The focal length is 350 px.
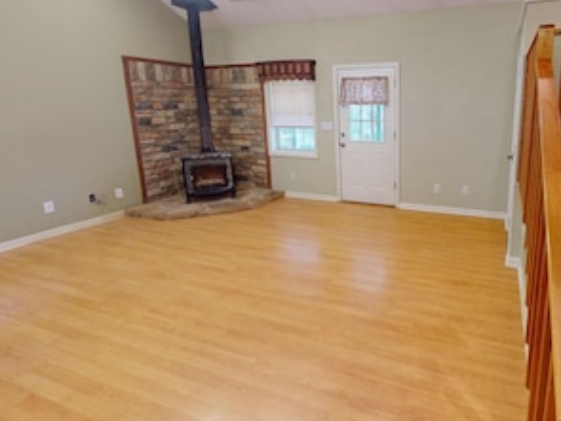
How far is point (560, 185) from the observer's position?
95 centimetres

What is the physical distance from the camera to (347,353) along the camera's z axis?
83.8 inches

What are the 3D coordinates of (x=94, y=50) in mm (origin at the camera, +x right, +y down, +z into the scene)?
(-1917, -1893, 4739)

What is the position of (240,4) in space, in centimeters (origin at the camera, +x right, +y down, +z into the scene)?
(-40, -271, 467)

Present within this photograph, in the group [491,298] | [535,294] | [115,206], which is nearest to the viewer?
[535,294]

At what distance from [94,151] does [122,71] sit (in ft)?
3.37

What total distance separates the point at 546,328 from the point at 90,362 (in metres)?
2.43

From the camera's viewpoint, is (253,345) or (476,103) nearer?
(253,345)

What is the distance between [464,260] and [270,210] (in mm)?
2755

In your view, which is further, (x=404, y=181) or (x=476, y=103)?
(x=404, y=181)

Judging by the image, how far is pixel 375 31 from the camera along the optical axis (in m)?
3.98

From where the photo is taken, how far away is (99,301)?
3.23 m

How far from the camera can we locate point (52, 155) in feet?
15.5

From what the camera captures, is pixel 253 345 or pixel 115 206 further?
pixel 115 206

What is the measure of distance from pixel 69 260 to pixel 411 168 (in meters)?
3.61

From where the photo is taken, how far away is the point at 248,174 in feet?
19.4

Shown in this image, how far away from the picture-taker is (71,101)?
15.5 ft

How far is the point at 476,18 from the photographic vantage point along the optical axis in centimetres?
319

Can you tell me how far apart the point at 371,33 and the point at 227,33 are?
230cm

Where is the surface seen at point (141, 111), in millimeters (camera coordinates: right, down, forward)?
(-1571, -1344, 5247)

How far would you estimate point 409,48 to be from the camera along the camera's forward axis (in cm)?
377

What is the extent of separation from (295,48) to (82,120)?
2.59 metres

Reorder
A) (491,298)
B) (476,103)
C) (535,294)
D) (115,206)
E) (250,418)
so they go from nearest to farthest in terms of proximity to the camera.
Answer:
(535,294), (250,418), (491,298), (476,103), (115,206)
